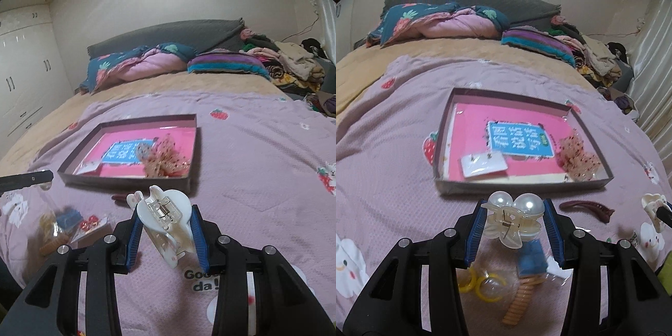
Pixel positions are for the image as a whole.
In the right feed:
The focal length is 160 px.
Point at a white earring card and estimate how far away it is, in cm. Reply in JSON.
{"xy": [483, 164], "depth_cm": 23.0}
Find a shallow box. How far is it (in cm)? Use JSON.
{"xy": [522, 185], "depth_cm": 20.2}
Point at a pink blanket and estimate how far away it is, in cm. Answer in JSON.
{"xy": [385, 168], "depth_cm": 18.4}
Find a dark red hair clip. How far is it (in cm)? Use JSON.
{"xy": [589, 206], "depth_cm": 23.4}
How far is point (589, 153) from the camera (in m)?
0.303
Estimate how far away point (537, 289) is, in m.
0.151
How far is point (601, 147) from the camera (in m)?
0.374
